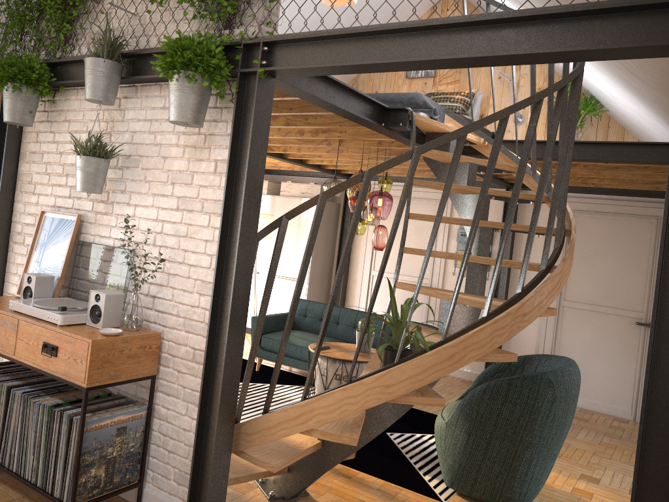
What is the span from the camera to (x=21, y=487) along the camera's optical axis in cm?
322

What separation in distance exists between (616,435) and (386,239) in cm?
292

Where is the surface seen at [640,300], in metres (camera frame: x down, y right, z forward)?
(0.78, 3.24, 6.12)

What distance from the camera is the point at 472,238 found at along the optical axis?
9.29ft

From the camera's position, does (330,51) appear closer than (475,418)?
Yes

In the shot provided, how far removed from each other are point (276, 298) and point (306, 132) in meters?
3.57

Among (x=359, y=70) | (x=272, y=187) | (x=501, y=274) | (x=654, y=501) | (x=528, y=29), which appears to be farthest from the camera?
(x=272, y=187)

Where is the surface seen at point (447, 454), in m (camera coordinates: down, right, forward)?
(1.49, 0.74, 3.78)

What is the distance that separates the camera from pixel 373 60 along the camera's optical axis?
8.10 ft

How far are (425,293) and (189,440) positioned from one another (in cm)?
157

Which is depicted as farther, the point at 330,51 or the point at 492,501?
the point at 492,501

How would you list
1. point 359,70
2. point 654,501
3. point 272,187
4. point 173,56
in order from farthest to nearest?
point 272,187 > point 173,56 > point 359,70 > point 654,501

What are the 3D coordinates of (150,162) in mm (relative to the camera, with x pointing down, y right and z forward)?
(-367, -1057, 3327)

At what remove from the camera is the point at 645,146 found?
163 inches

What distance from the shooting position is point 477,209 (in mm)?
2865

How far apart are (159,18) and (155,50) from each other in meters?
0.27

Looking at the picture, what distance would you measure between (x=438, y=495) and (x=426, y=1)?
5.97 metres

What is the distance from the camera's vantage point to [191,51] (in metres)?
2.85

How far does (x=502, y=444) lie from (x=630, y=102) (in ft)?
9.12

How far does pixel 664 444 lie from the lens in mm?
1856

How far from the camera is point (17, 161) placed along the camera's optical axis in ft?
13.4

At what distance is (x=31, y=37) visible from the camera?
12.5 ft

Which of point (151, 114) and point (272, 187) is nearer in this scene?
point (151, 114)
